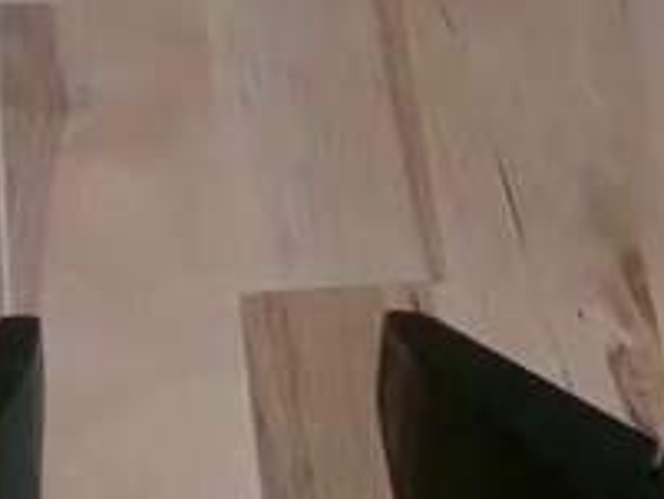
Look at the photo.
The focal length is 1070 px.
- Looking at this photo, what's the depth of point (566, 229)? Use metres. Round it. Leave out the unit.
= 0.24
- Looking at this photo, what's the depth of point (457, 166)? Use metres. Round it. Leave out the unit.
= 0.23
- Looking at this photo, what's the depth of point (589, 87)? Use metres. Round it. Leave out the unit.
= 0.25
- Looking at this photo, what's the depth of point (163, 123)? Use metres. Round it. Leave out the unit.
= 0.22
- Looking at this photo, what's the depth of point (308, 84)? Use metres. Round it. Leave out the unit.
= 0.23
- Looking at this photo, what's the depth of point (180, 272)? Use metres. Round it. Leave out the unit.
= 0.21
